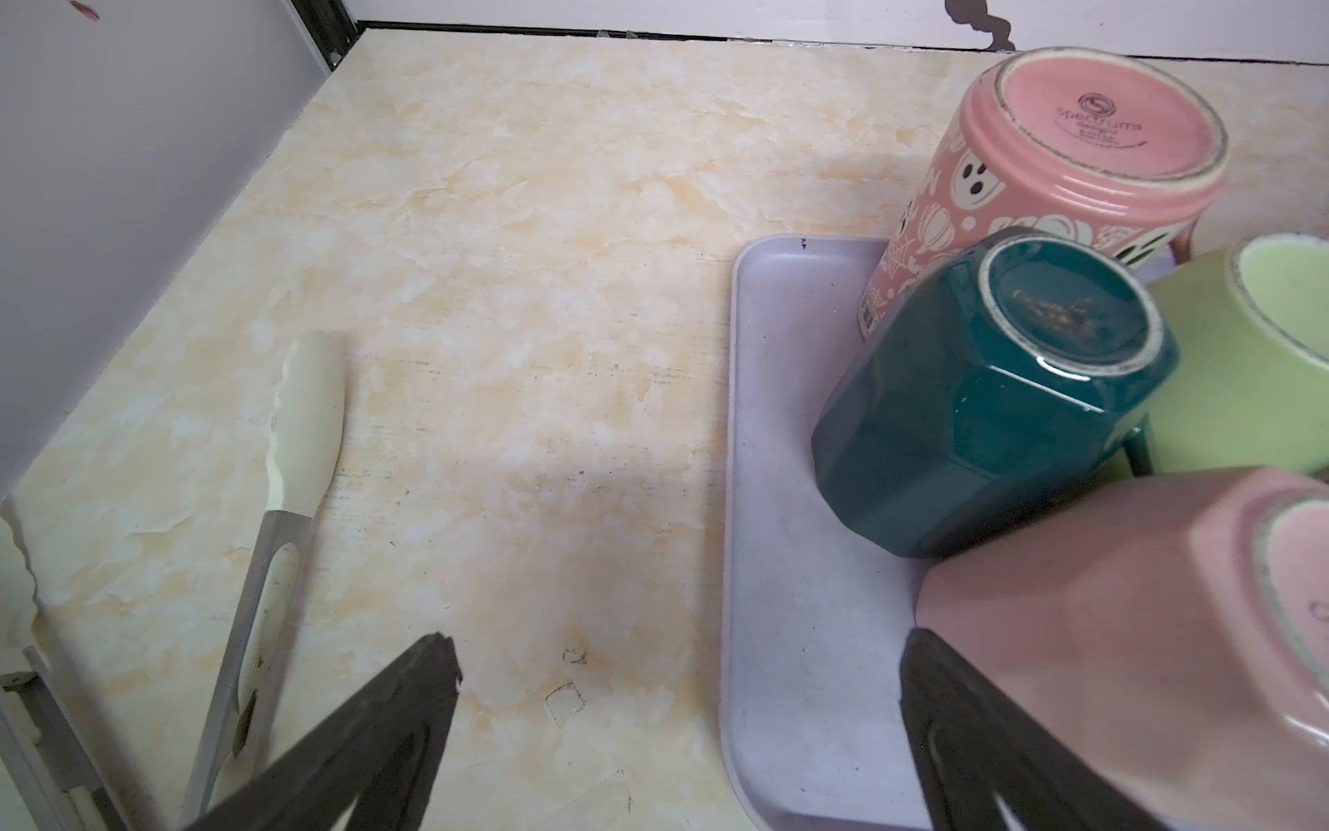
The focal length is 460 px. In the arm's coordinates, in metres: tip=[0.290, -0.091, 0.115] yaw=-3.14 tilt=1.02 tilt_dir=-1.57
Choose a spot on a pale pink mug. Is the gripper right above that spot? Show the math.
Pale pink mug: at (1151, 648)
Where the gripper would land: (672, 679)
Offset right in the image ≈ 0.106 m
Offset up in the image ≈ 0.002 m
Image right, in the arm's axes = (cos(yaw), sin(yaw)) = (cos(-3.14), sin(-3.14)) = (-1.000, -0.002)
Image up, in the arm's axes = (-sin(yaw), cos(yaw)) = (0.002, -1.000)
Move = offset right · image right + offset up · image up = 0.106 · (-1.000, -0.002) + 0.002 · (0.002, -1.000) = (-0.106, -0.002) m
New position = tip + move = (0.290, -0.091) + (-0.106, -0.002) = (0.184, -0.093) m
Distance to move = √((-0.106)² + (-0.002)²) = 0.106 m
Lined up (within 0.02 m)? 0.106 ≥ 0.02, so no
